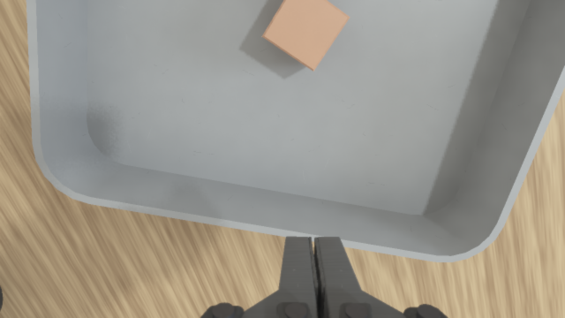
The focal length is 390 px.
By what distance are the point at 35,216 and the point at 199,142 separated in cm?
14.1

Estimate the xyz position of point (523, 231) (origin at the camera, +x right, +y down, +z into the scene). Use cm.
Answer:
(18.0, 5.4, 28.9)

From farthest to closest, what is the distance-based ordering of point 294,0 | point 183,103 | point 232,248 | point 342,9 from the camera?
1. point 232,248
2. point 183,103
3. point 342,9
4. point 294,0

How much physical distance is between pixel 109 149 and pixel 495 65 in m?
0.260

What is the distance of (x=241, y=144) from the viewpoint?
26.5cm

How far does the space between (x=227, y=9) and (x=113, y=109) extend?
100 mm

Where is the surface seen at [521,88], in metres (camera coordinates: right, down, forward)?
(0.139, -0.041, 0.225)

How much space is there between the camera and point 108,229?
29.3 centimetres

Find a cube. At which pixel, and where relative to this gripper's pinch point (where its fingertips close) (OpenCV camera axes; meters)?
(305, 29), offset (0.004, -0.102, 0.089)

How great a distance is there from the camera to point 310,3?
0.202 meters

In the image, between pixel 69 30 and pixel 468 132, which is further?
pixel 468 132

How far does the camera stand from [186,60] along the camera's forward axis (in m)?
0.246

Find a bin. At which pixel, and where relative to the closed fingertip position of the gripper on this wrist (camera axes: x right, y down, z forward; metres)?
[290, 137], offset (-0.004, -0.048, 0.146)

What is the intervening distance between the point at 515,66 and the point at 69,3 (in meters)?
0.262

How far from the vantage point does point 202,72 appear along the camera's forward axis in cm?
24.8

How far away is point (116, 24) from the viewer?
23.9cm

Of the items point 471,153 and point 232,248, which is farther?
point 232,248

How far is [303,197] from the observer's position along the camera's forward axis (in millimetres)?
275

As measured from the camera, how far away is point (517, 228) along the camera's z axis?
28.8 centimetres
